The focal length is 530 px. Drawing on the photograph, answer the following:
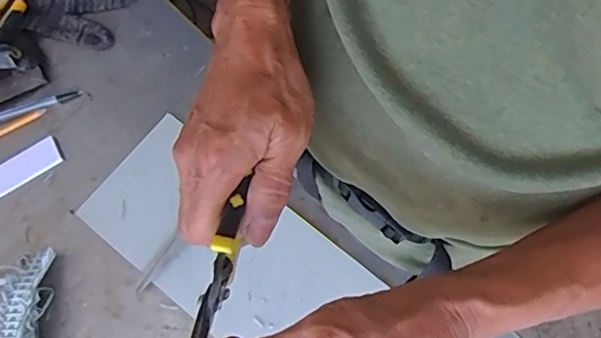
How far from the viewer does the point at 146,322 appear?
521mm

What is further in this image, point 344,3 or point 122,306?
point 122,306

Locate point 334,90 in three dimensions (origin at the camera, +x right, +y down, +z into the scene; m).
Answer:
(0.022, -0.048, 0.328)

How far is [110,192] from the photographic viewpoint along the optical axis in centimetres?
55.5

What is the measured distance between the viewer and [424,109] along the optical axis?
0.289 metres

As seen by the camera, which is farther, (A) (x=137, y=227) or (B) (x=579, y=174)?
(A) (x=137, y=227)

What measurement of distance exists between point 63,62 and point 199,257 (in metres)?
0.266

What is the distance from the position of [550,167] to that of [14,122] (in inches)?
20.85

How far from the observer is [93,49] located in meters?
0.602

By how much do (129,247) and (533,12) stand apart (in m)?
0.433

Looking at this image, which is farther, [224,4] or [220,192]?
[224,4]

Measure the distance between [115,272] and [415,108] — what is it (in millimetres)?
373

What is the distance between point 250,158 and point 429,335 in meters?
0.127

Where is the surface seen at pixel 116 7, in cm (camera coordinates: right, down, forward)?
(-20.6, -18.3, 61.6)

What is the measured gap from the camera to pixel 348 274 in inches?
20.86

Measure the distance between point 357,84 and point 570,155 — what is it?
0.414 ft

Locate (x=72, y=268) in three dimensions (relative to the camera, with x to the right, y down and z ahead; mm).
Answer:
(-224, 99, 546)

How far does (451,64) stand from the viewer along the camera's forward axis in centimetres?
28.5

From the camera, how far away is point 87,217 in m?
0.550

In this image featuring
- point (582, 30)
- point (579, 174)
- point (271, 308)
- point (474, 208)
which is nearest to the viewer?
point (582, 30)

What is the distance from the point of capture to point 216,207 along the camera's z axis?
28.7cm

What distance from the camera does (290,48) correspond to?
0.992ft

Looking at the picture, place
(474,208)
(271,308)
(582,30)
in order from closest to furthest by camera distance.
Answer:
(582,30) → (474,208) → (271,308)
